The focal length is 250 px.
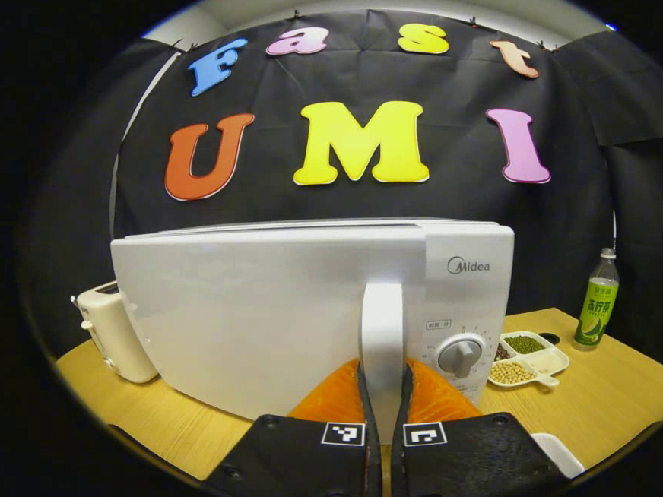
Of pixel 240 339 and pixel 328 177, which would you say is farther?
pixel 328 177

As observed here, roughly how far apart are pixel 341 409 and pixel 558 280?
0.73 meters

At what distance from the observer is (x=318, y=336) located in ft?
0.47

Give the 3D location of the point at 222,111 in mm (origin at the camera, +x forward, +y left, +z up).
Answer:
(558, 355, 449)

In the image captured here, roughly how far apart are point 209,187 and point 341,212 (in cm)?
36.5

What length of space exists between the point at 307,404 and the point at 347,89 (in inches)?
27.66

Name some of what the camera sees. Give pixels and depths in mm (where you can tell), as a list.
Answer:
- control knob (460,354)
- cream toaster (107,331)
- wooden table (591,403)
- white microwave oven (271,312): 147 mm
- green-labelled bottle (597,305)
- tall white handle (382,312): 113 mm

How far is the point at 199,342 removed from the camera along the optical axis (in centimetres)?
16.5

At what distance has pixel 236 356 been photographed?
0.530ft

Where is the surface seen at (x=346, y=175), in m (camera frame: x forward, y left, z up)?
(0.530, -0.028, 0.189)

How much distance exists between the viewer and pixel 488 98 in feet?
1.50

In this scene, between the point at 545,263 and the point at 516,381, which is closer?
the point at 516,381

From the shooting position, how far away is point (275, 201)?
1.813ft

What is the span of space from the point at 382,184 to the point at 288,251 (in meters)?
0.44

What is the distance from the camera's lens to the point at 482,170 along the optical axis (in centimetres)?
47.6

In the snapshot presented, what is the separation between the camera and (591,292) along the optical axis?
0.19 meters

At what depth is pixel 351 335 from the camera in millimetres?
141

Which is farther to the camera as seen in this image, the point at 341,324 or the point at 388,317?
the point at 341,324
